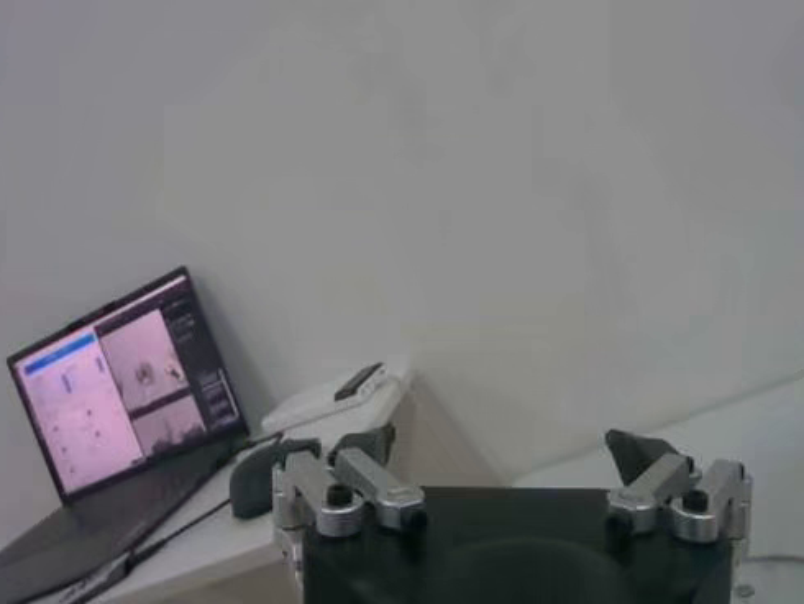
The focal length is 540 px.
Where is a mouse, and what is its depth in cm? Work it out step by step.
Pixel: (251, 476)
Opposite edges: (232, 509), (298, 439)
Apparent size = √((298 − 232)² + (509 − 439)²) = 96 px
True size ≈ 8.5 cm
Distance = focal length × true size / apparent size = 540 × 8.5 / 96 = 47.8 cm
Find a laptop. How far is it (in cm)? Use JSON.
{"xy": [123, 384], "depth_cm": 76.7}
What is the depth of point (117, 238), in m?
0.749
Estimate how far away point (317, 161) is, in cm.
68.0
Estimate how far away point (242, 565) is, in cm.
41.0
